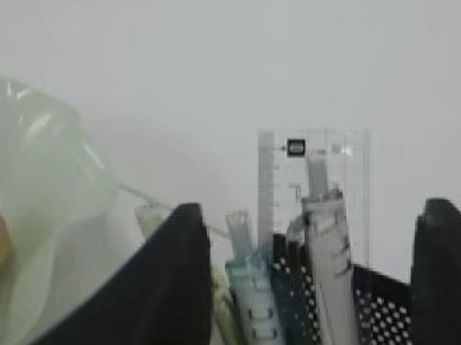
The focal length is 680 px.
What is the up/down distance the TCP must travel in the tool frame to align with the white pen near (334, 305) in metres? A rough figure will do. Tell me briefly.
Roughly 0.04 metres down.

